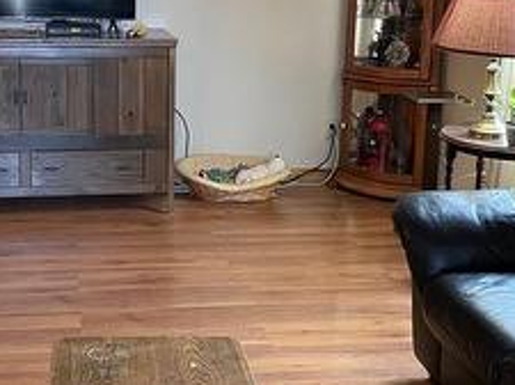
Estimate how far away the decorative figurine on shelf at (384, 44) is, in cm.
459.4
